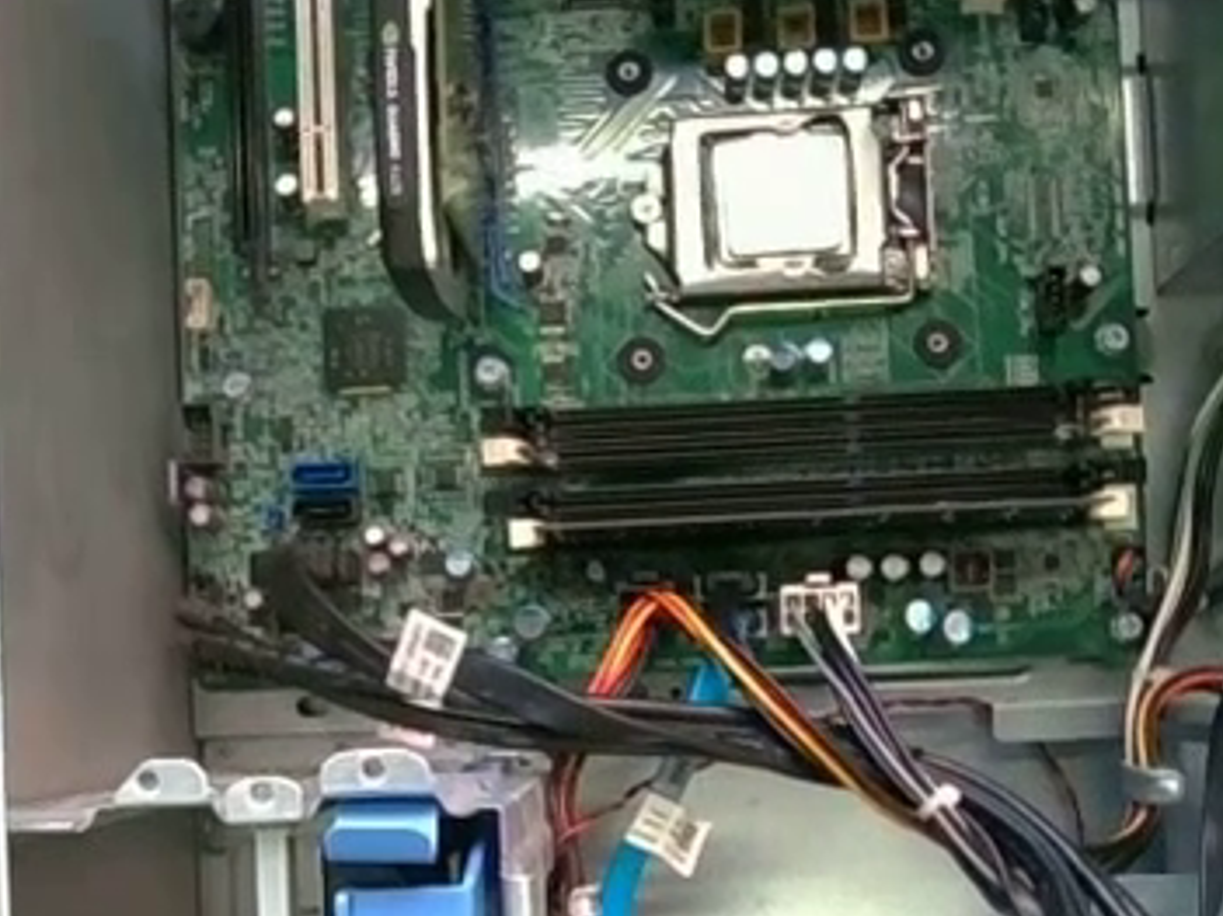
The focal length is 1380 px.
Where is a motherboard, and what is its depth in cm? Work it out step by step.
Pixel: (656, 217)
Edges: (183, 249), (1127, 237)
Size in pixels = √((1127 − 183)² + (249 − 237)²) = 944 px
Physical size ≈ 24.4 cm
Distance from the camera = focal length × physical size ÷ size in pixels = 1380 × 24.4 ÷ 944 = 35.7 cm
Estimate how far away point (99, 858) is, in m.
0.306
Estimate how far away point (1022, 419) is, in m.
0.343
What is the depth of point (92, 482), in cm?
29.7
